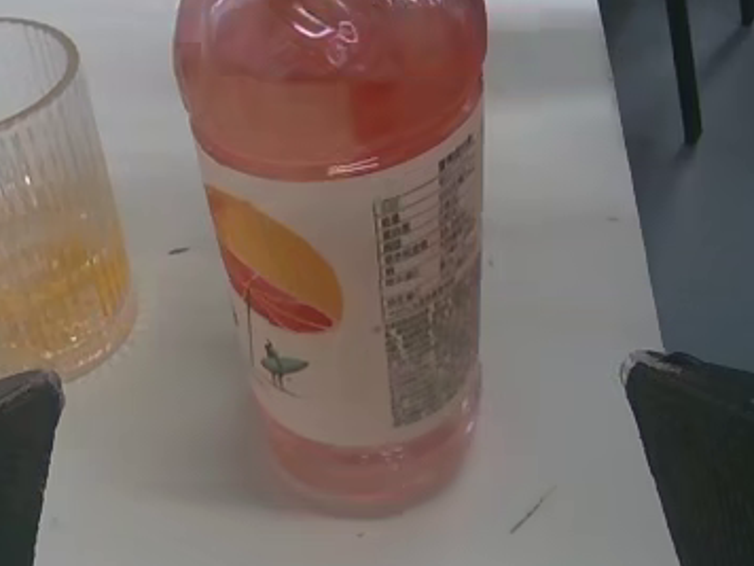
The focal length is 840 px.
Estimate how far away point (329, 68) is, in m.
0.150
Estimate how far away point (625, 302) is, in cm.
27.2
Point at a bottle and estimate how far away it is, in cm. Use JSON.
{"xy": [333, 15], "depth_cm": 14.9}
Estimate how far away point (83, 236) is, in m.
0.244
